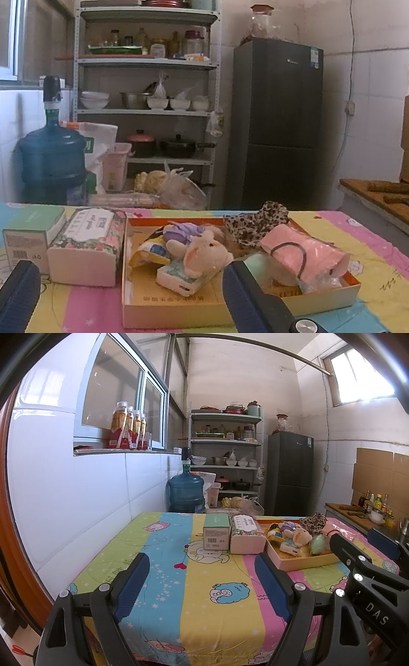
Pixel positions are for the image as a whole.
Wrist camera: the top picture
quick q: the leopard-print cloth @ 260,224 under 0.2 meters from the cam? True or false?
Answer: False.
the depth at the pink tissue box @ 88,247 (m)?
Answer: Somewhere near 0.333 meters.
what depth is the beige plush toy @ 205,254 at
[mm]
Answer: It's roughly 353 millimeters from the lens.
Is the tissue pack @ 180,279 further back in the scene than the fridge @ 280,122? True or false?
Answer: False.
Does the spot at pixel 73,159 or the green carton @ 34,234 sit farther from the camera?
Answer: The spot at pixel 73,159.
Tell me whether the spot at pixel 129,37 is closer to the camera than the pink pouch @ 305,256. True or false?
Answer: False.
